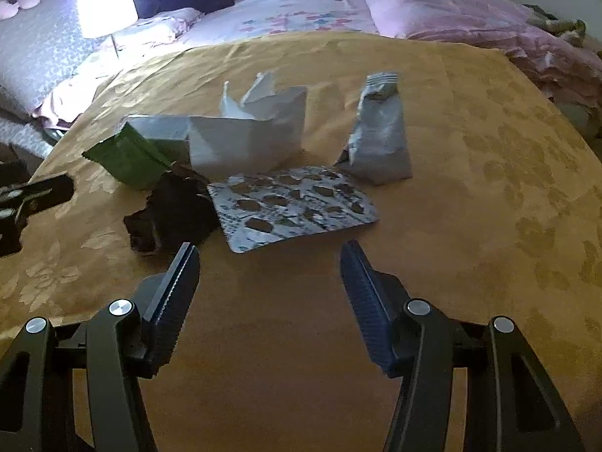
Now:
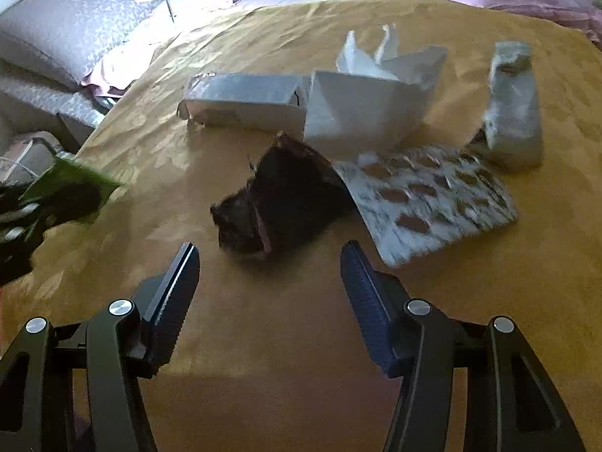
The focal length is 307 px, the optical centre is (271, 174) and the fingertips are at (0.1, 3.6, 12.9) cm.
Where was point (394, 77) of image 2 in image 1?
[251, 116]
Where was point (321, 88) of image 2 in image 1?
[197, 129]
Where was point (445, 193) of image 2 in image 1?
[296, 203]
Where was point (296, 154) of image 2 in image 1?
[179, 178]
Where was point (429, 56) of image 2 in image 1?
[287, 96]
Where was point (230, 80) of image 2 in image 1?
[146, 121]
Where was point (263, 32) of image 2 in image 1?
[187, 74]
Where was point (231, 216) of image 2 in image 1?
[138, 227]
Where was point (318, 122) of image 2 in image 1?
[199, 154]
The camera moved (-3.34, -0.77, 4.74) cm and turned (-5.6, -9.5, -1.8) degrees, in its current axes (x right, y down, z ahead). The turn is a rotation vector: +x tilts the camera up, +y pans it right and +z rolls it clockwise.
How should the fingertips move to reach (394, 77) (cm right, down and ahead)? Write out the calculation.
In image 1: (251, 116)
Lens distortion: too large to triangulate
Depth by eye ≈ 11.7 cm
Right of the camera ≈ 5.2 cm
Down from the camera ≈ -4.1 cm
From the fingertips = (right, down, depth) − fingertips = (5.2, -4.1, 11.7) − (0.1, 3.6, 12.9) = (5.1, -7.7, -1.2) cm
Between the fingers? no
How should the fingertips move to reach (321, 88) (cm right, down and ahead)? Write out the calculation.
In image 1: (197, 129)
Lens distortion: small
Without the rotation = (197, 129) rotated by (5.6, 9.5, 1.8) degrees = (250, 98)
Parallax in x = 250 − 321 = -71 px
Pixels from centre = 250 − 271 = -21 px
Depth = (focal length × move right − pixels from centre × move ahead) / parallax = (307 × (-3.34) − (-21) × 4.74) / (-71) = (-1025.38 − (-99.54)) / (-71) = -925.84 / (-71) = 13.0 cm
Right of the camera = (x − centre x) × depth / focal length = (321 − 271) × 13.0 / 307 = 2.1 cm
Down from the camera = (y − centre y) × depth / focal length = (88 − 174) × 13.0 / 307 = -3.6 cm
From the fingertips = (right, down, depth) − fingertips = (2.1, -3.6, 13.0) − (0.1, 3.6, 12.9) = (2.0, -7.2, 0.1) cm
Between the fingers? no
